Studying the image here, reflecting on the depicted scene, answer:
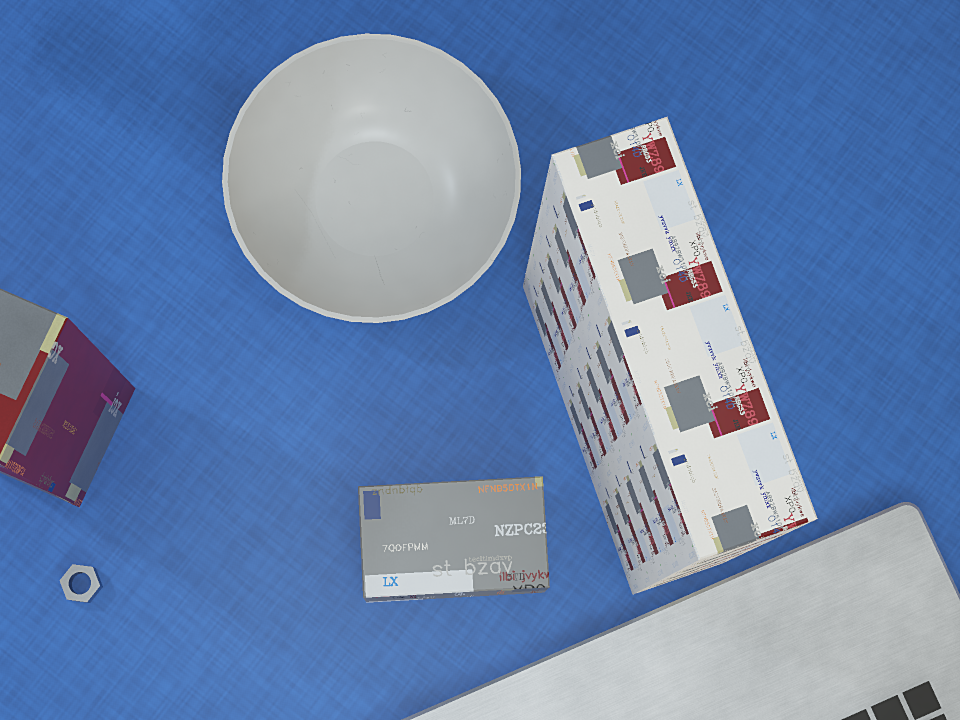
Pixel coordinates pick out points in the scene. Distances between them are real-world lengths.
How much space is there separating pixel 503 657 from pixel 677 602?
100 millimetres

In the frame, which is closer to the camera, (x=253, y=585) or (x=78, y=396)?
(x=78, y=396)

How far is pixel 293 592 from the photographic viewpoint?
3.502ft

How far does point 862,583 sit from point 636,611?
12.5 cm

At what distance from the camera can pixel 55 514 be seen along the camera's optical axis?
107.1cm

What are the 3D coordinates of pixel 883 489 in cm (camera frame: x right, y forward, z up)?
(22.6, 108.5, -7.2)

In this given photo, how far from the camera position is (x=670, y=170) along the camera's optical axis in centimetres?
83.2

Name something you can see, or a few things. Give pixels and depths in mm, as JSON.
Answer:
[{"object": "nut", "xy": [70, 577], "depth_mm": 1056}, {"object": "box", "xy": [657, 361], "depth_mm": 818}]

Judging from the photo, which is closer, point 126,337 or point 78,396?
point 78,396

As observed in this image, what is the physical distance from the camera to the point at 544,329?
1.066 m

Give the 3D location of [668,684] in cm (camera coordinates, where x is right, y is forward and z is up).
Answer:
(10.2, 105.2, -17.6)

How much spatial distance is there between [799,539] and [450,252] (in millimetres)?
252

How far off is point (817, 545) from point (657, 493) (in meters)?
0.240

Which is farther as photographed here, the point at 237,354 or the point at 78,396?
the point at 237,354

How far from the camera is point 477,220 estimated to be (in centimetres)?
108.6

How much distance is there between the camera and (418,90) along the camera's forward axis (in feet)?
3.591

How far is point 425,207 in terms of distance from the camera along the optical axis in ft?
3.617

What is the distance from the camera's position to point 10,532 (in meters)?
1.069
